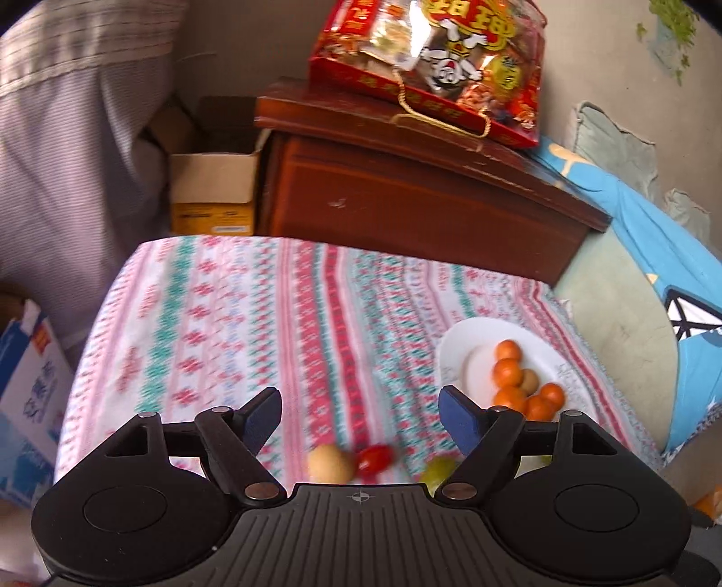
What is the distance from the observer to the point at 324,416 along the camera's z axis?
234mm

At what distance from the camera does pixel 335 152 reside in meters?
0.296

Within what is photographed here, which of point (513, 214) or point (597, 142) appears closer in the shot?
point (513, 214)

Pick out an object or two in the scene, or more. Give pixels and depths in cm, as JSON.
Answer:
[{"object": "brown wooden cabinet", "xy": [406, 194], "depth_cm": 34.0}, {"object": "red snack gift bag", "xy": [433, 68], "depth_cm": 39.8}]

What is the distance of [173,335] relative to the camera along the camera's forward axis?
0.242 m

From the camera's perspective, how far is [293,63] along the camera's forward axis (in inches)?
21.00

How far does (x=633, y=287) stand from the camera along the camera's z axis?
1.177 feet

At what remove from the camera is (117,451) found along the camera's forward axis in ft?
0.216

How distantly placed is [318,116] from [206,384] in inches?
9.39

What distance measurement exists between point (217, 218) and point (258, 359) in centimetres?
29.5

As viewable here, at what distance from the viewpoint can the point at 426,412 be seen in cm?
26.1

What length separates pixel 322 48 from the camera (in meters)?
0.378

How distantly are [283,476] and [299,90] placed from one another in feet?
1.326

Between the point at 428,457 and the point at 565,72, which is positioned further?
the point at 565,72

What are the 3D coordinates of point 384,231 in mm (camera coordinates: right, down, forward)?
(24, -89, 369)

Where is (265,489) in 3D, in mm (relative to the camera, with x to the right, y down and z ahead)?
(-20, 36, 60)

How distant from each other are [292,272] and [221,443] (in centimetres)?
26.5

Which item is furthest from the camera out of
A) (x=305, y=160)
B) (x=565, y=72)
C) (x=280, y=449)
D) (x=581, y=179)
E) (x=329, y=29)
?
(x=565, y=72)
